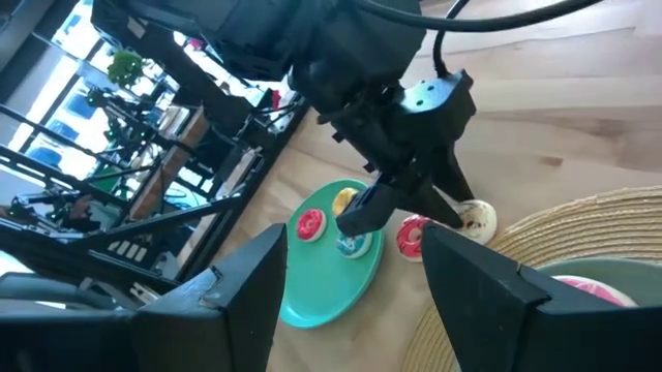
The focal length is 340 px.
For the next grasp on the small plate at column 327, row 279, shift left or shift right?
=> left
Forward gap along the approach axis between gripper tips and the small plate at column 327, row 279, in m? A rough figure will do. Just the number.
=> 0.25
